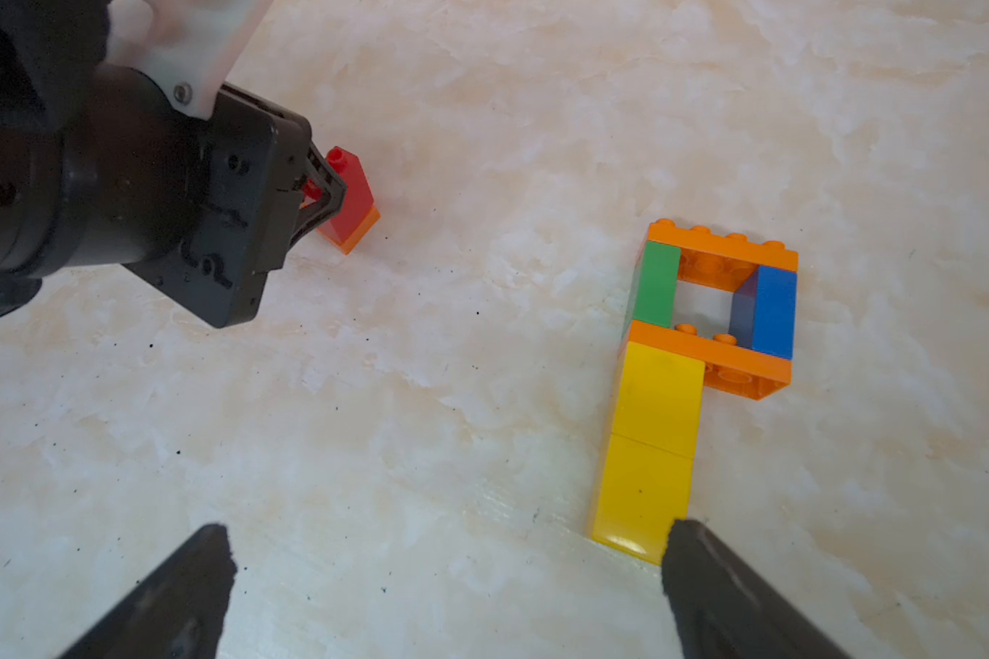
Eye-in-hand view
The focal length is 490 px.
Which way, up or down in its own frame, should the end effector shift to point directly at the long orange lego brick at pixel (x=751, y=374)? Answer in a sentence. To aim directly at the long orange lego brick at pixel (x=751, y=374), the end effector must shift, in its own frame, down.
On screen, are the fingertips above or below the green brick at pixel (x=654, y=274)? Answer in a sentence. The fingertips appear below the green brick at pixel (x=654, y=274) in the 2D image.
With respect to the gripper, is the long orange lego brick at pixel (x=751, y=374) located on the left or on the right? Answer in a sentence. The long orange lego brick at pixel (x=751, y=374) lies to the gripper's right.
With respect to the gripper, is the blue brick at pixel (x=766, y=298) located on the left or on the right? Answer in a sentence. The blue brick at pixel (x=766, y=298) lies to the gripper's right.
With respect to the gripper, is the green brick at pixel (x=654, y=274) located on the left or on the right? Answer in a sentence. The green brick at pixel (x=654, y=274) lies to the gripper's right.
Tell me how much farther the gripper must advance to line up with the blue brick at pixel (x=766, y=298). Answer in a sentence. The forward distance from the fingertips along the gripper's axis to the blue brick at pixel (x=766, y=298) is 4.9in.
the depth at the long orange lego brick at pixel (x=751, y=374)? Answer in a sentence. Seen from the camera, the long orange lego brick at pixel (x=751, y=374) lies at a depth of 7.9in.
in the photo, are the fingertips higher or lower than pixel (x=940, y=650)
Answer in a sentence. The fingertips are higher in the photo.
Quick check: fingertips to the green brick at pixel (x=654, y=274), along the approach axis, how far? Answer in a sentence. In the pointing direction, the distance still to close between the jaws and the green brick at pixel (x=654, y=274) is 5.6in.
